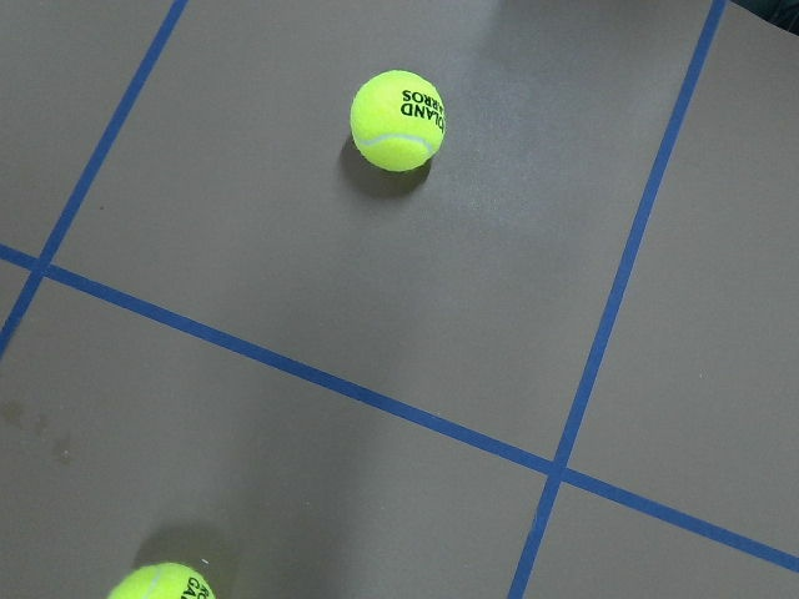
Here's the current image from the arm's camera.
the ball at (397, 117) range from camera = 38.2cm
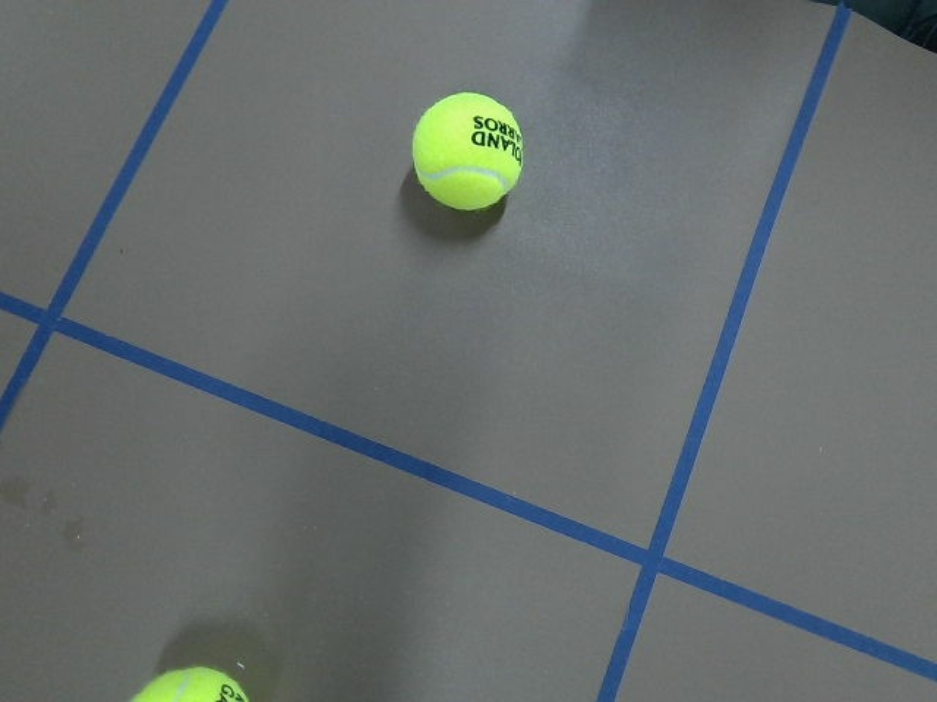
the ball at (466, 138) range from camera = 38.3cm
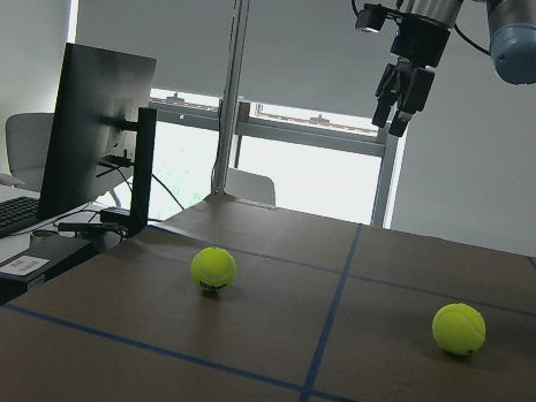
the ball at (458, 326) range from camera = 70.5cm
